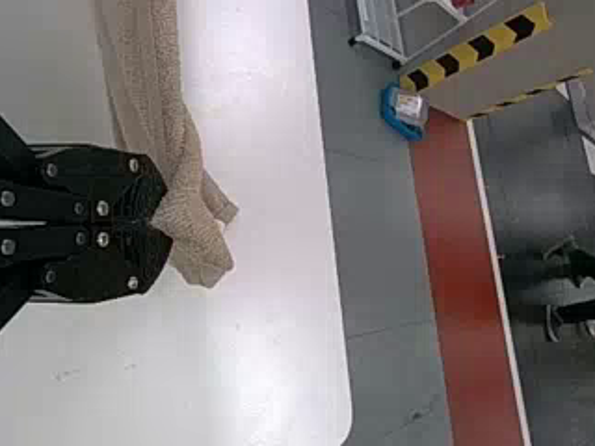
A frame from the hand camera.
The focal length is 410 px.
* **lens-to-spot at <577, 218> distance:** 15.1 feet.
* **which farther the spot at <456, 205> vs the spot at <499, 58>:** The spot at <456, 205>.
* **more distant: the spot at <106, 327> or the spot at <545, 363>:** The spot at <545, 363>.
* **the spot at <58, 374> depth estimate:** 1.0 feet.
